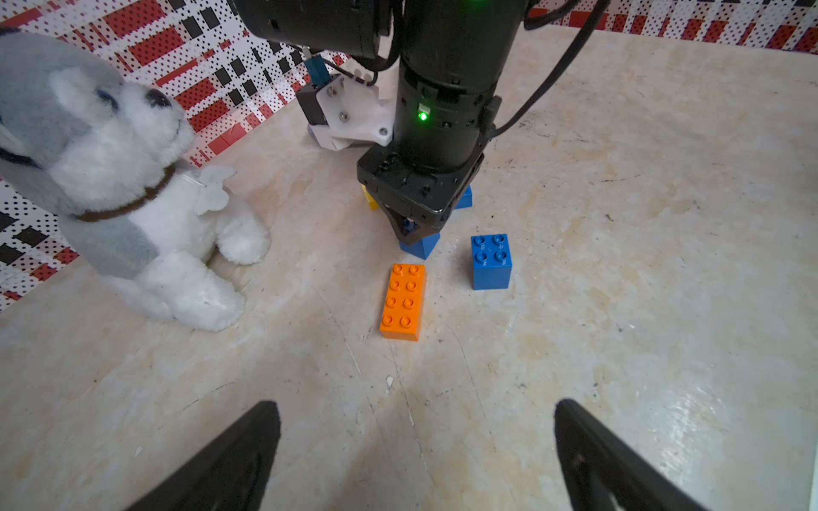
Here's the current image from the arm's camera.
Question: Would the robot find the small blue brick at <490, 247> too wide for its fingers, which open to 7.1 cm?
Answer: no

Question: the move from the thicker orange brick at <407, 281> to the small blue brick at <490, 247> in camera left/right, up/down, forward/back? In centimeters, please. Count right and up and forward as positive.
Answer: (7.2, 2.9, -1.8)

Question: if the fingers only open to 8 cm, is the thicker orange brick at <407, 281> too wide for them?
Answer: no

